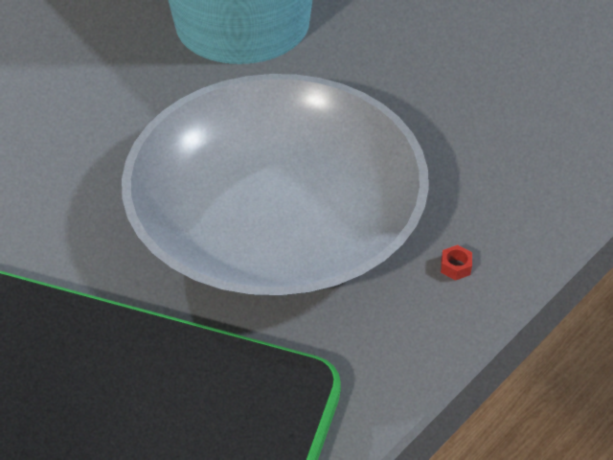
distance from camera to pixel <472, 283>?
Pixel <472, 283> sits about 33.1 centimeters away.
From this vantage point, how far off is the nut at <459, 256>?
It's roughly 33.6 centimeters from the lens.
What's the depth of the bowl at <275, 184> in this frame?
35.5 centimeters, roughly.
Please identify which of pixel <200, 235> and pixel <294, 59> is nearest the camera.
Pixel <200, 235> is in front.
